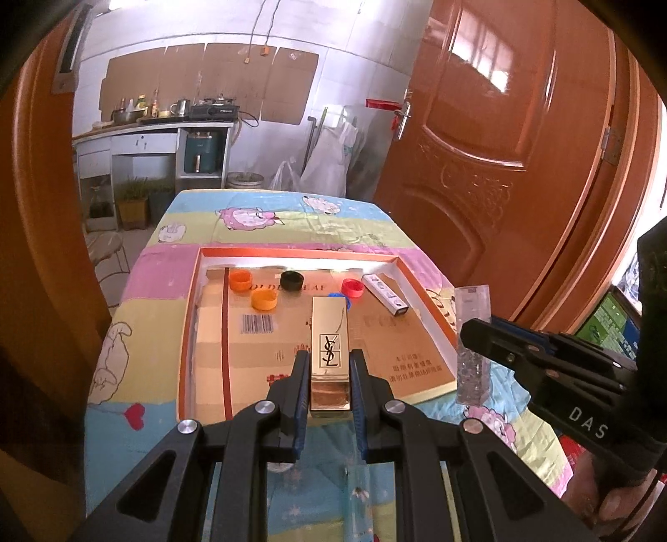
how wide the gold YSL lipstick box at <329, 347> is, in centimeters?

1.7

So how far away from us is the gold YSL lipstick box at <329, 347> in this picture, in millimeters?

117

